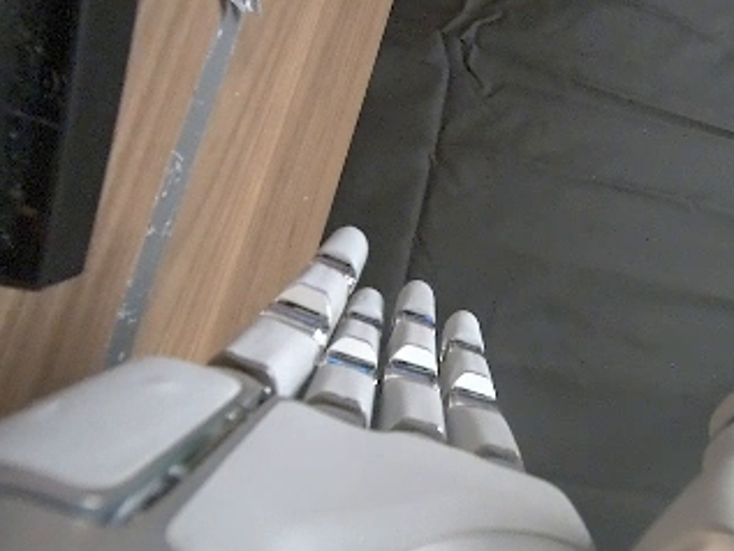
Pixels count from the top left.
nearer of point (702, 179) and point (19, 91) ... point (19, 91)
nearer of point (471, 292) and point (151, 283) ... point (151, 283)
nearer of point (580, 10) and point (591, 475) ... point (591, 475)
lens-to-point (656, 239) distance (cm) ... 50
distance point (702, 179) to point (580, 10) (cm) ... 22
